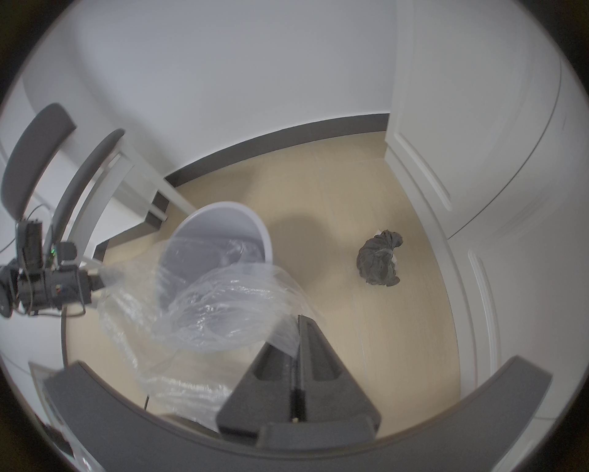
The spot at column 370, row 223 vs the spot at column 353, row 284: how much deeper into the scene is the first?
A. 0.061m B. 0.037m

A

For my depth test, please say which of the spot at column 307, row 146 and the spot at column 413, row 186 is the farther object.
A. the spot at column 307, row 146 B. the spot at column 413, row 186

A

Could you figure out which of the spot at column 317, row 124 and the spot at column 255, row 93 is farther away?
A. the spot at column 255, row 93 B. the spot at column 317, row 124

B

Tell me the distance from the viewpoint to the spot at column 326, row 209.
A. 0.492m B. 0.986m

A

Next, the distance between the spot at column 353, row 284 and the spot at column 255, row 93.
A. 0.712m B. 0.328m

A

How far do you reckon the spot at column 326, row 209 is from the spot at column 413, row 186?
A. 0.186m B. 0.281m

B

